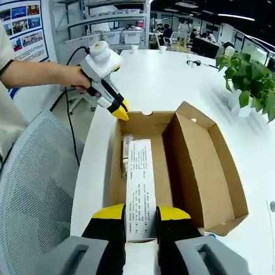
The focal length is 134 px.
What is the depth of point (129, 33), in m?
1.53
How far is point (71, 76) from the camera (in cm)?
23.7
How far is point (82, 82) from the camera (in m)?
0.25
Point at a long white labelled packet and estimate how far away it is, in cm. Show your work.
Pixel: (141, 187)
Edge pixels: (126, 190), (154, 190)
Size in the image = 154 - 126 = 28 px
True size ≈ 2.6 cm
Distance from the camera = focal length × true size / size in the image = 134 × 2.6 / 28 = 12.4 cm
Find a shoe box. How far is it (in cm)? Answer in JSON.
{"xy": [192, 169], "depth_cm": 24.5}
